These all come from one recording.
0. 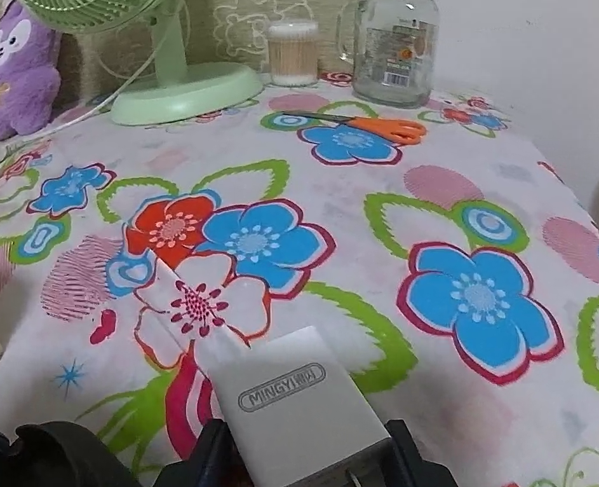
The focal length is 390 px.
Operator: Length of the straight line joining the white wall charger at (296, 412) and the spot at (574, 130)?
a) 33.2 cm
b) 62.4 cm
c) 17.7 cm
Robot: b) 62.4 cm
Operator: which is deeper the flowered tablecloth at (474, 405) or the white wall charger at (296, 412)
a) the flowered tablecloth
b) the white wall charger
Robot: a) the flowered tablecloth
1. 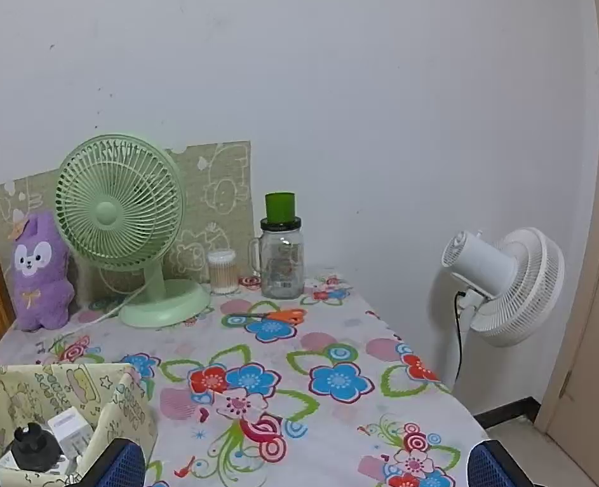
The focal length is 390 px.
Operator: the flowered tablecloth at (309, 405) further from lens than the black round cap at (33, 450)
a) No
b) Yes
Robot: b) Yes
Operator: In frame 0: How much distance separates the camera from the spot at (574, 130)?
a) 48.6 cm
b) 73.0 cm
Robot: a) 48.6 cm
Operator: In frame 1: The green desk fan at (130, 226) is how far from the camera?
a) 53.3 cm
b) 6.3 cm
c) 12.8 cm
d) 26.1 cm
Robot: a) 53.3 cm
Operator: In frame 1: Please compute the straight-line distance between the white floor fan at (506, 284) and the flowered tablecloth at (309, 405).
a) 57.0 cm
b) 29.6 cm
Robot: a) 57.0 cm
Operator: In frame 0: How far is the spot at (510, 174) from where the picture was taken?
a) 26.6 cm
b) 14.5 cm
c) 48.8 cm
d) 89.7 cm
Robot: a) 26.6 cm
